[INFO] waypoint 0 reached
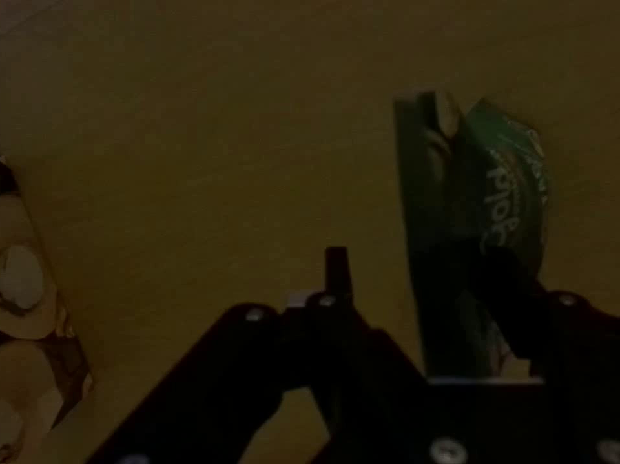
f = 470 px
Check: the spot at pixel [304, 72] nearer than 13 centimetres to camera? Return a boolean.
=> False
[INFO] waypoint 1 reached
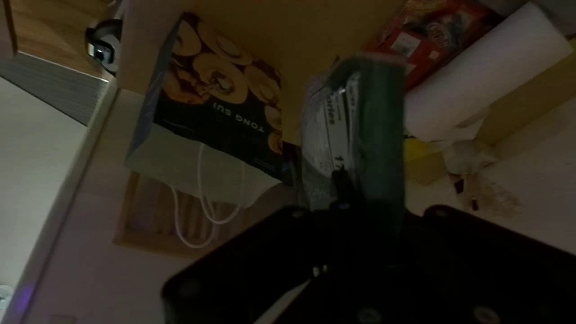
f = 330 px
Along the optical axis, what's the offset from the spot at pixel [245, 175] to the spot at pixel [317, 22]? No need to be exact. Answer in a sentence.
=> Taking the spot at pixel [245, 175] as the reference, the spot at pixel [317, 22] is farther away by 8 centimetres.
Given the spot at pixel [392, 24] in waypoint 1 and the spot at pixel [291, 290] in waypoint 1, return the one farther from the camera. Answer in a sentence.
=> Of the spot at pixel [392, 24] in waypoint 1 and the spot at pixel [291, 290] in waypoint 1, the one sitting further away is the spot at pixel [392, 24] in waypoint 1.
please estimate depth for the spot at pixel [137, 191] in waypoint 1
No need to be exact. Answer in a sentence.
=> The distance between the lens and the spot at pixel [137, 191] in waypoint 1 is 129 centimetres.
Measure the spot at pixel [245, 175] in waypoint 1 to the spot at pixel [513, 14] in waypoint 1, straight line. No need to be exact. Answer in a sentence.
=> Measured in 3D, the distance from the spot at pixel [245, 175] in waypoint 1 to the spot at pixel [513, 14] in waypoint 1 is 53 centimetres.
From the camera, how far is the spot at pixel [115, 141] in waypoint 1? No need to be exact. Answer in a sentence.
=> The range from the camera to the spot at pixel [115, 141] in waypoint 1 is 152 centimetres.
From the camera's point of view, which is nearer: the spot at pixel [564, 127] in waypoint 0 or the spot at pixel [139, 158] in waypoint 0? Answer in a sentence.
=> Between the spot at pixel [564, 127] in waypoint 0 and the spot at pixel [139, 158] in waypoint 0, the one closer to the camera is the spot at pixel [564, 127] in waypoint 0.
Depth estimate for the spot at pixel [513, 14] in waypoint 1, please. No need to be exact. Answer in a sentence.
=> In camera coordinates, the spot at pixel [513, 14] in waypoint 1 has a depth of 57 centimetres.
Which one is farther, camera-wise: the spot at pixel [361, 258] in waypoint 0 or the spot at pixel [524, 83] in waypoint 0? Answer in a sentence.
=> Comparing the spot at pixel [524, 83] in waypoint 0 and the spot at pixel [361, 258] in waypoint 0, the more distant object is the spot at pixel [361, 258] in waypoint 0.
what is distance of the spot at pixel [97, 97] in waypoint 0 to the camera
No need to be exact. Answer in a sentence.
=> The spot at pixel [97, 97] in waypoint 0 is at a depth of 33 centimetres.
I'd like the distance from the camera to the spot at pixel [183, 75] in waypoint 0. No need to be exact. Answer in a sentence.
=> From the lens, the spot at pixel [183, 75] in waypoint 0 is about 31 centimetres away.
